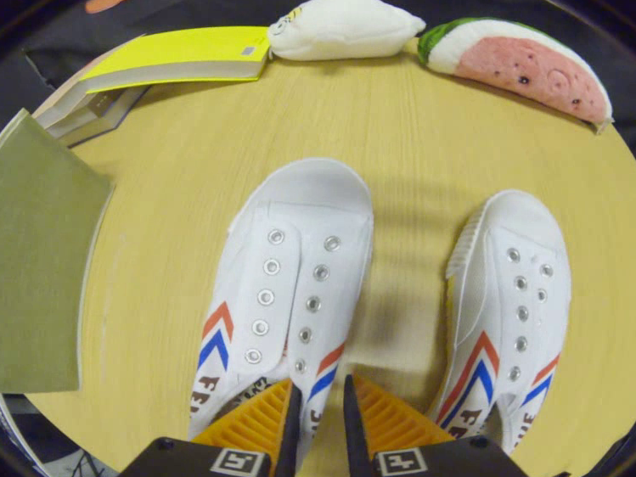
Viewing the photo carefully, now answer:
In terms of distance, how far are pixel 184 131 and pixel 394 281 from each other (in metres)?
0.28

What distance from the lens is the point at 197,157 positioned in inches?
9.44

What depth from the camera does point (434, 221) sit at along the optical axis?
190 millimetres

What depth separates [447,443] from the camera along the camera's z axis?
0.06 meters

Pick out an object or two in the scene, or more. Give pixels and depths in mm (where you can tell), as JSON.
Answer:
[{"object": "watermelon-slice plush", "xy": [520, 67]}, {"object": "olive-green storage box", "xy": [24, 271]}, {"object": "white plush toy", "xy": [344, 26]}, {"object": "yellow book", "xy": [181, 57]}, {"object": "round wooden table", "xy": [181, 211], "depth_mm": 213}]

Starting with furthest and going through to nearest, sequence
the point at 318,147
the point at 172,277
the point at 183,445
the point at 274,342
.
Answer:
the point at 318,147 → the point at 172,277 → the point at 274,342 → the point at 183,445

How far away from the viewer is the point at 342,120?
0.24 meters

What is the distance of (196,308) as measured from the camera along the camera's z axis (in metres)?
0.17

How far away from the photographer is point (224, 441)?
0.225ft

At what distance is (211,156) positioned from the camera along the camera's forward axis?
0.780 feet

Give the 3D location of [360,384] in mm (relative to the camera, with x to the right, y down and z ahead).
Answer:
(22, 87, 122)

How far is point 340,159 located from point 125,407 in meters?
0.31

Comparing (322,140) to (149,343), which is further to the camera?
(322,140)

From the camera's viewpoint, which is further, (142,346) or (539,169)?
(539,169)

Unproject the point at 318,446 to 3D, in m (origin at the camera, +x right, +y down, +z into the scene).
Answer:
(-0.001, 0.152, 0.127)

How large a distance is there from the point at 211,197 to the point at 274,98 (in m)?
0.16

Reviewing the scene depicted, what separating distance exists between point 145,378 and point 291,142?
26.2cm

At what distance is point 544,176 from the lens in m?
0.20
